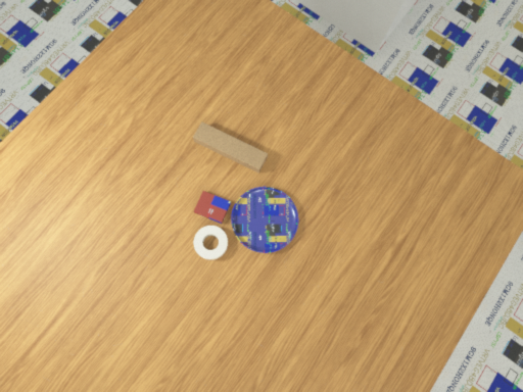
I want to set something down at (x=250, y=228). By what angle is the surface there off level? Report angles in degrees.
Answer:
about 0 degrees
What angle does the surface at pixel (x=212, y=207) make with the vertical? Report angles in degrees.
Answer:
about 90 degrees
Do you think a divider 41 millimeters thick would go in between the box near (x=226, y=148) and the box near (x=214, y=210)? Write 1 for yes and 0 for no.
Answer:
1
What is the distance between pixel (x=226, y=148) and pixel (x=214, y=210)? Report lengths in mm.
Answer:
about 132 millimeters
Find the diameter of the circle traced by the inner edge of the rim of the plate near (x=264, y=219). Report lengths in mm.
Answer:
about 132 millimeters
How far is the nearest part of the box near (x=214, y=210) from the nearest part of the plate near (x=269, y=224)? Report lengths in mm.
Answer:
about 9 millimeters
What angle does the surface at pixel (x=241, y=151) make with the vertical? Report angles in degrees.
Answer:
about 90 degrees
